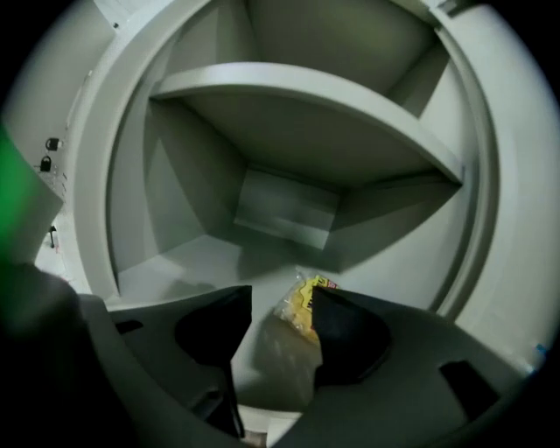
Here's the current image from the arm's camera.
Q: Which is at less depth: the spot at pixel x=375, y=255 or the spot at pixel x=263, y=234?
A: The spot at pixel x=375, y=255.
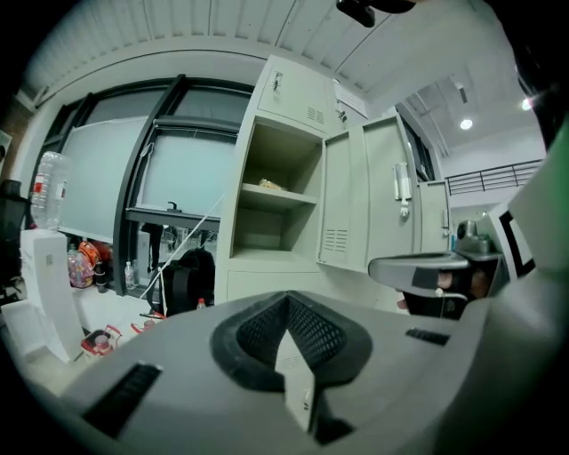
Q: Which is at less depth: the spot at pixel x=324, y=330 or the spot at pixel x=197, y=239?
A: The spot at pixel x=324, y=330.
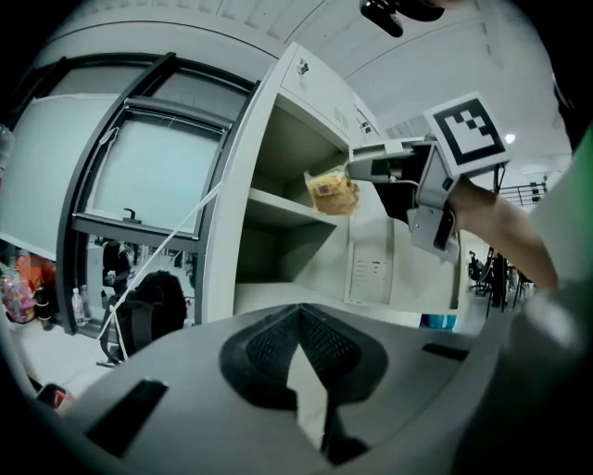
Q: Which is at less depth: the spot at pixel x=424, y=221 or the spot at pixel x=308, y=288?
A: The spot at pixel x=424, y=221.
